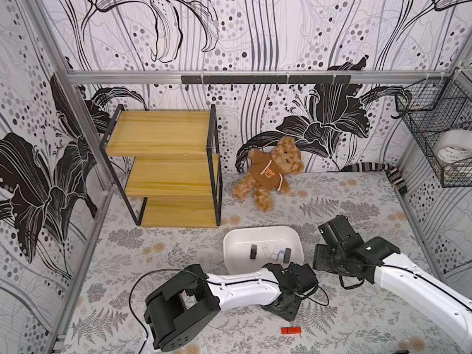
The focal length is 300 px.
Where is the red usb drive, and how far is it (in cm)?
(297, 330), 84.4 cm
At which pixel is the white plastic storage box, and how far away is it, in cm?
(246, 247), 102.0 cm
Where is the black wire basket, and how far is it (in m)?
(451, 118), 0.917 m
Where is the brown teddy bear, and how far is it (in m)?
(269, 171), 1.120 m
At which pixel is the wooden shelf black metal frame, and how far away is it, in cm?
(168, 172), 101.5 cm
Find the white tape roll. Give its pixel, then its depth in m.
(452, 144), 0.751 m
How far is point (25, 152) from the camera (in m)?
0.780
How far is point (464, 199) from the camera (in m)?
0.921
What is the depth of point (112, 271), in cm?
97.2
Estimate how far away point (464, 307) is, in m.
0.454
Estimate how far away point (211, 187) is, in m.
0.906
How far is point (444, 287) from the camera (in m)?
0.487
